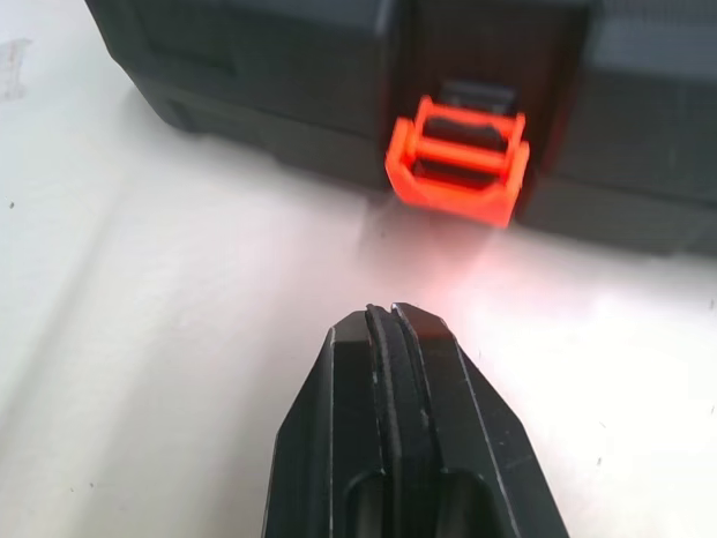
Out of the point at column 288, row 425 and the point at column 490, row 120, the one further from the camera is the point at column 490, row 120.
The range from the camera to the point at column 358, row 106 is 10.3 centimeters.
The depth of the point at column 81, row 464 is 10.4 centimeters.
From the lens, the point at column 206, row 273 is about 12.5 centimeters away.
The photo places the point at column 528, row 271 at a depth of 11.6 centimeters.
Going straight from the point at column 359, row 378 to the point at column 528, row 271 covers 6.8 centimeters.
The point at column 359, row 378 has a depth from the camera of 6.6 centimeters.
